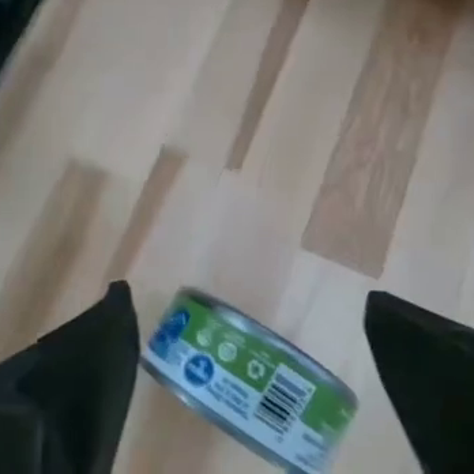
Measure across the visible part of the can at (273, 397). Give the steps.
Real size: about 6.5 cm
Edge pixels: (160, 323), (338, 441)
Size in the image = sqrt((338 - 160)^2 + (441 - 323)^2) = 214 px
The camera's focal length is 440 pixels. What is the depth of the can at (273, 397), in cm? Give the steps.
Depth = focal length * real size / size in the image = 440 * 6.5 / 214 = 13.4 cm
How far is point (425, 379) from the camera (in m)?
0.081
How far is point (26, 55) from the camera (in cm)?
24.9
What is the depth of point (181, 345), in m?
0.135
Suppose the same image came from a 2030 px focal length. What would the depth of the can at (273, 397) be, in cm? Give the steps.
Depth = focal length * real size / size in the image = 2030 * 6.5 / 214 = 61.7 cm
